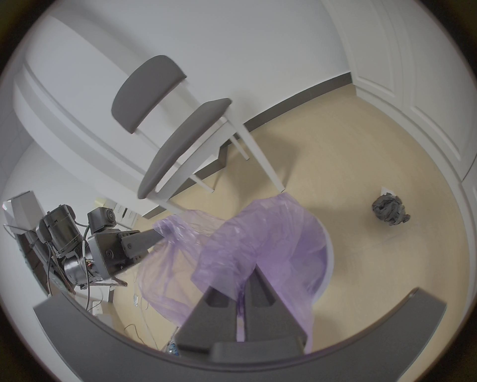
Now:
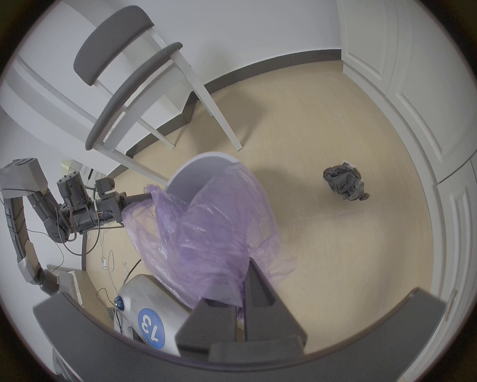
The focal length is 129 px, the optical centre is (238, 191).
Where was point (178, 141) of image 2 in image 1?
[217, 185]
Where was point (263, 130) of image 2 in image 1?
[302, 169]
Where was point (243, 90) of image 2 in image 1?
[271, 131]
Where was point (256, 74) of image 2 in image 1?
[279, 114]
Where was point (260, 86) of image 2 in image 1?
[287, 125]
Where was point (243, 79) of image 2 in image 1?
[268, 120]
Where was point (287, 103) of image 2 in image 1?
[317, 139]
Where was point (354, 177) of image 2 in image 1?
[397, 204]
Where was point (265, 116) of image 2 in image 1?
[299, 155]
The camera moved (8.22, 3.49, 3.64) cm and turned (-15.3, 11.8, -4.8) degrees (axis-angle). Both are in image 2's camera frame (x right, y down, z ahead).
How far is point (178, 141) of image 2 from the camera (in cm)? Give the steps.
Match in image 1: (217, 185)
Lens distortion: too large to triangulate
Estimated depth ≈ 77.1 cm
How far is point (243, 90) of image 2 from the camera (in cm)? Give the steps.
Match in image 1: (271, 131)
Lens distortion: too large to triangulate
Estimated depth ≈ 70.9 cm
